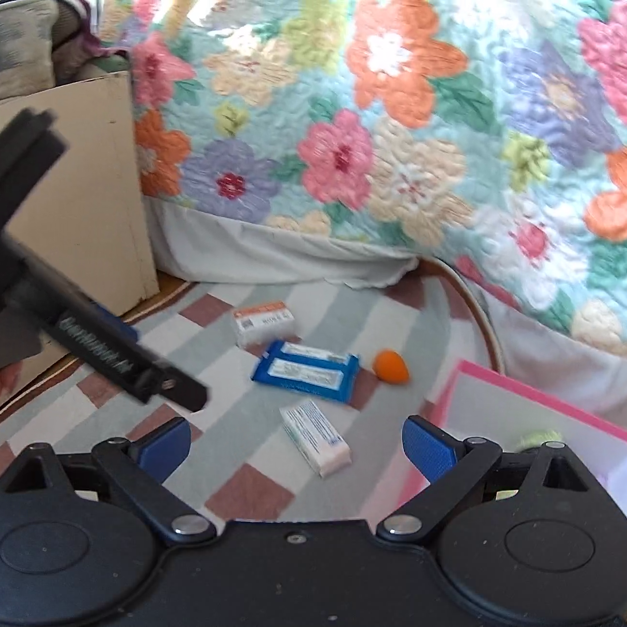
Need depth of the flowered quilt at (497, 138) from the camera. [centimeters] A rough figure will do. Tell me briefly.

I'd estimate 30 cm.

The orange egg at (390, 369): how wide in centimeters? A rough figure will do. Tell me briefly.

Somewhere near 4 cm.

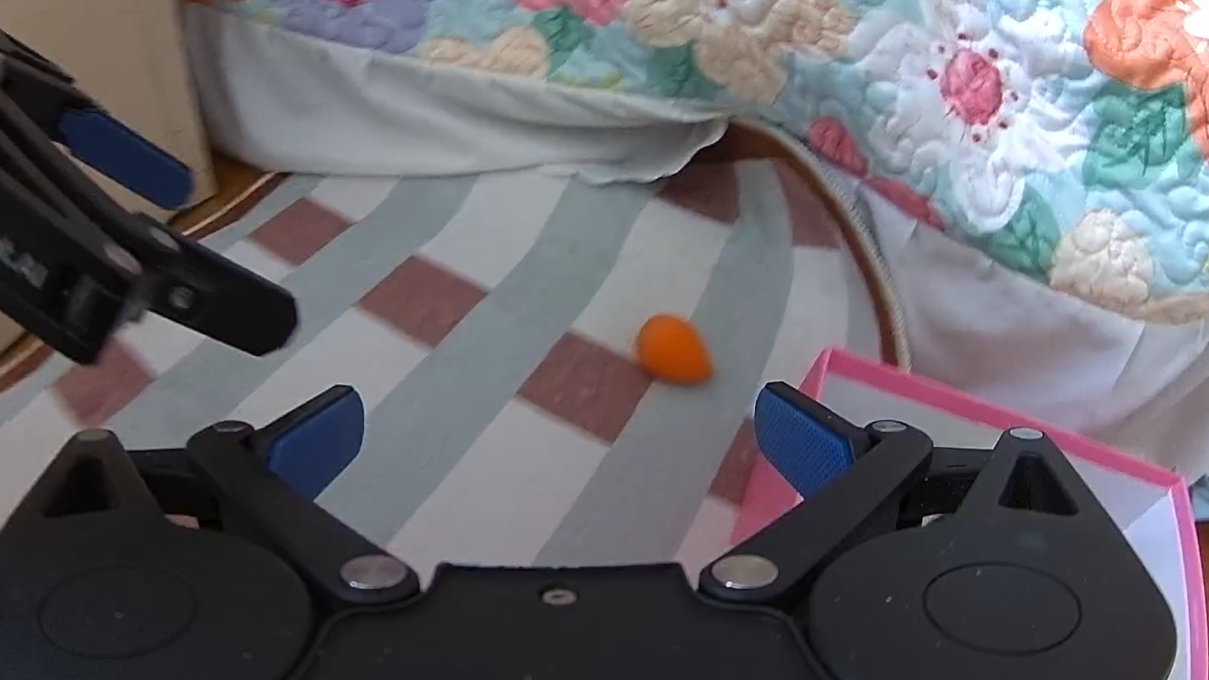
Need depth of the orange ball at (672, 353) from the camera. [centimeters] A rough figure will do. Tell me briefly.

I'd estimate 38 cm.

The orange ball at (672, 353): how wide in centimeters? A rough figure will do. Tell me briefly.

Somewhere near 4 cm.

